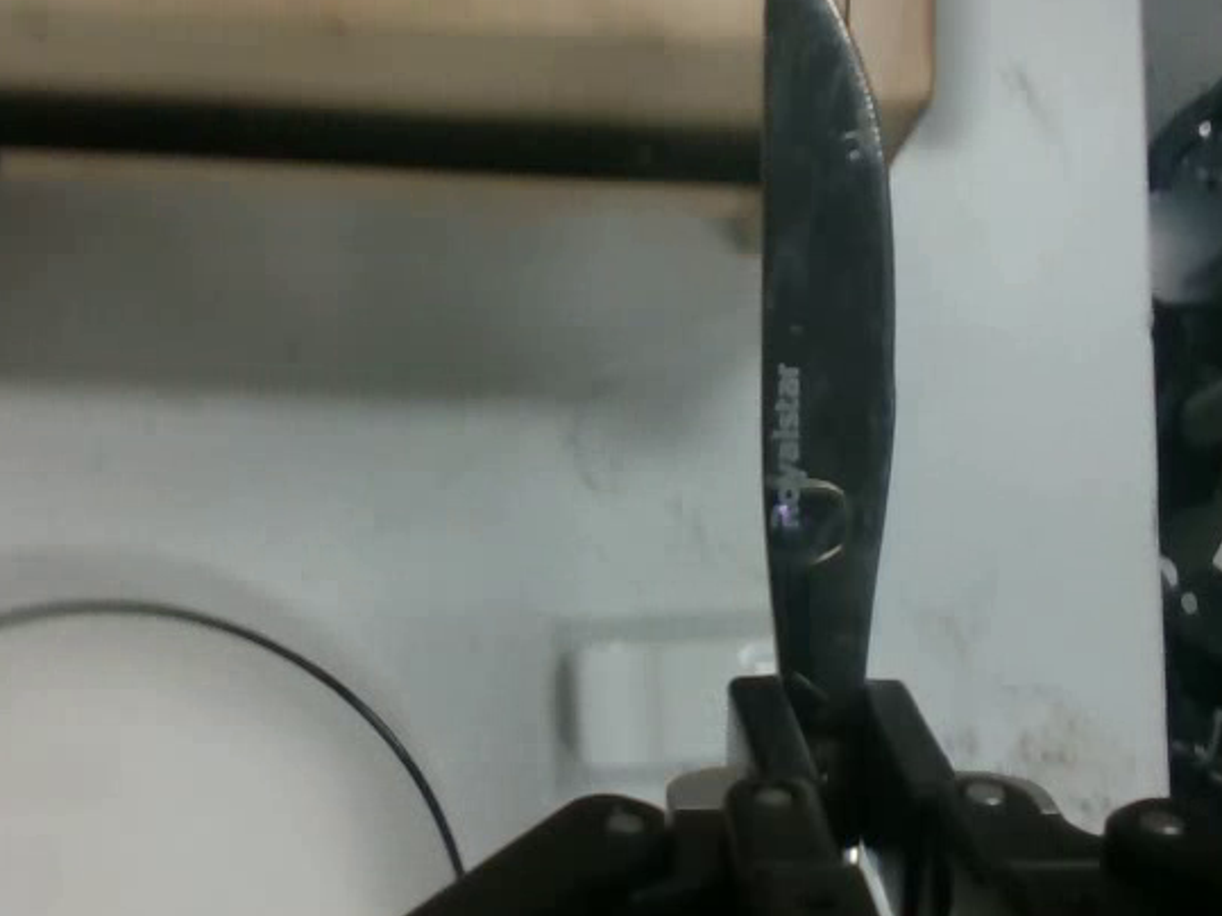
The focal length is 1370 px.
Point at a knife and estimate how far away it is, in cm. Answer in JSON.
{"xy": [824, 397], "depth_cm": 17.7}
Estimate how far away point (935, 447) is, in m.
0.379
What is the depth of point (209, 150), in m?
0.324
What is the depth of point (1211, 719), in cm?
72.3
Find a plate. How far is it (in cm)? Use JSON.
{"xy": [96, 826], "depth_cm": 36.0}
